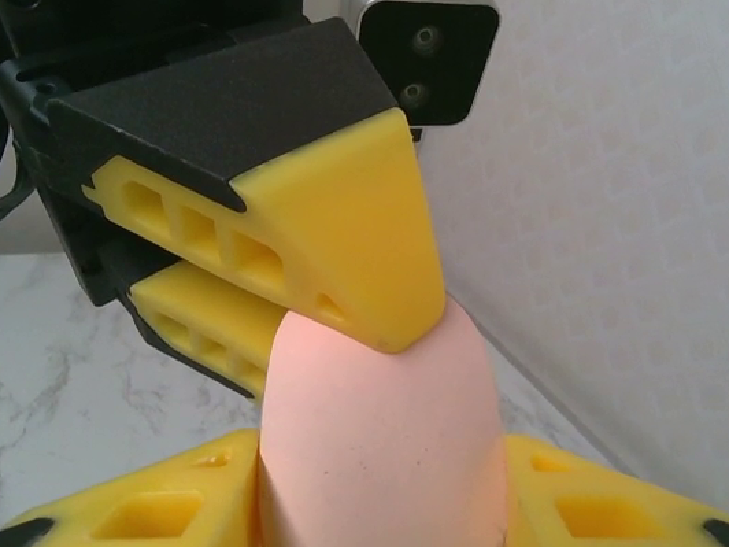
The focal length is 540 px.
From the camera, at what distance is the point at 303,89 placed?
92mm

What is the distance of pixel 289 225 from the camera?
0.268ft

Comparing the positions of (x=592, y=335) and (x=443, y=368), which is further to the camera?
(x=592, y=335)

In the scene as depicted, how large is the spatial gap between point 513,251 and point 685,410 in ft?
0.93

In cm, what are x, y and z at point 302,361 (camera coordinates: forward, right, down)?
(9.3, -1.1, 1.5)

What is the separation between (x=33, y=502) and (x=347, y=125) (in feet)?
1.45

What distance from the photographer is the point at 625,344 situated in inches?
23.54

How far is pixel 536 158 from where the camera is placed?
67.9 cm

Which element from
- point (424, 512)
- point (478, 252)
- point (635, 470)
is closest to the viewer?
point (424, 512)

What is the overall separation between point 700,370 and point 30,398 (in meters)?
0.63

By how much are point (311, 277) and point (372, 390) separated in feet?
0.07

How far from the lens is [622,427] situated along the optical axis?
0.61 m

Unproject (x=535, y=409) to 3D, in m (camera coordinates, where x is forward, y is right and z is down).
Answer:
(0.634, 0.202, 0.160)

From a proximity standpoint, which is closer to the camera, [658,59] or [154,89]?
[154,89]

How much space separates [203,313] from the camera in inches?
4.72

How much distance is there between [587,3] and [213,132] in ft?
2.11

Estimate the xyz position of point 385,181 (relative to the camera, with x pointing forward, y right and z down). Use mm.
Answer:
(90, 4, -15)

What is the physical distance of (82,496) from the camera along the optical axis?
0.232ft

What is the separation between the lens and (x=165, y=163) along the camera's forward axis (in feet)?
0.28

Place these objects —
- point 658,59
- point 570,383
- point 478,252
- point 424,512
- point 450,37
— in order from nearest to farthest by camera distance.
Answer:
point 424,512, point 450,37, point 658,59, point 570,383, point 478,252

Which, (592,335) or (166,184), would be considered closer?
(166,184)

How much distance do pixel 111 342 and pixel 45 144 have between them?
1.667 feet

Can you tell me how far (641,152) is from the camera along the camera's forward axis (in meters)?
0.56
